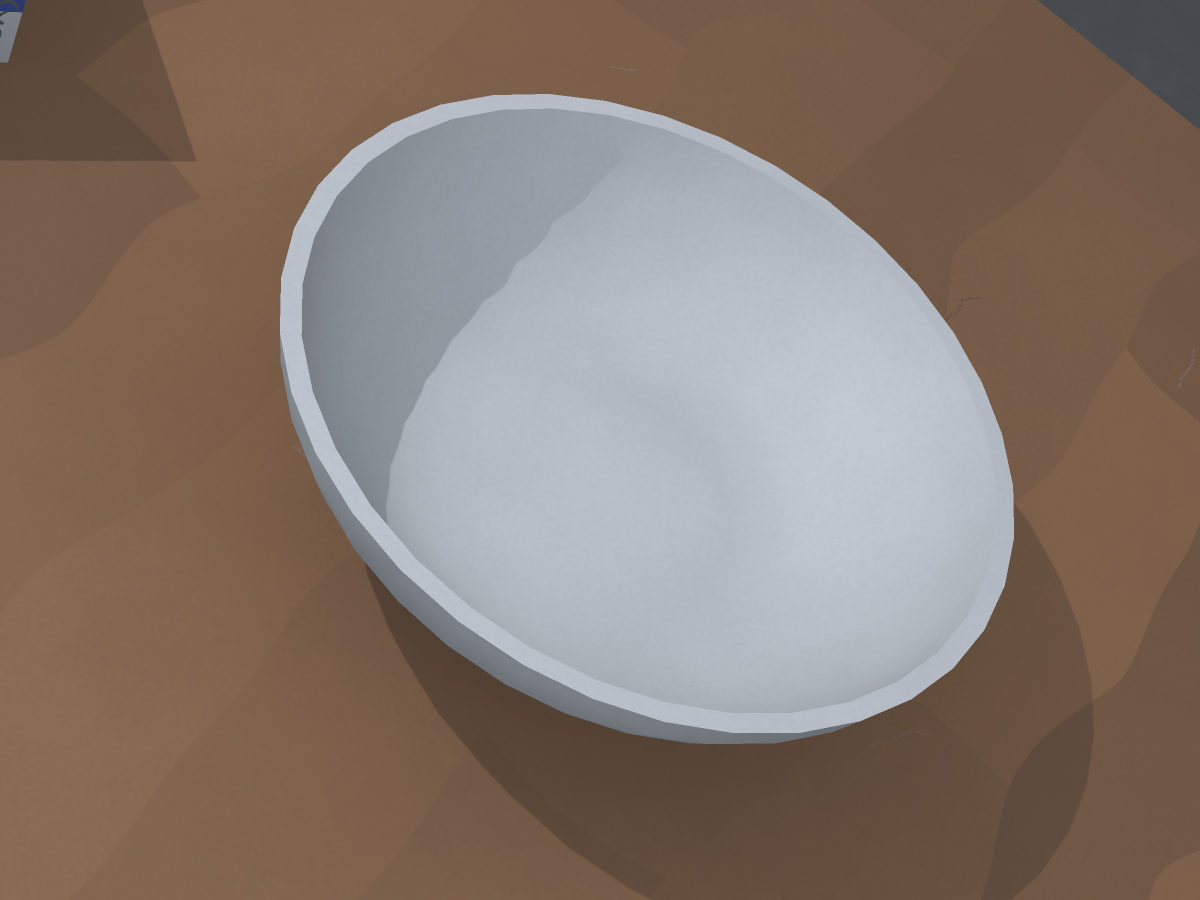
- the bowl at <641, 421> z-depth: 14.7 in
- distance from camera to the spot at pixel <607, 719>: 12.2 in
- the spot at pixel <335, 298> depth from viewpoint: 13.6 in
- distance camera to the spot at pixel <548, 96>: 14.6 in
- dist the spot at pixel <997, 398> to the bowl at <641, 421>: 2.9 in
- the spot at pixel <335, 298> / the spot at pixel <607, 719> distance: 3.0 in
- the spot at pixel <997, 398> camera depth: 16.3 in
- estimated 3D distance, the spot at pixel <548, 96> to the spot at pixel <625, 579>: 3.0 in
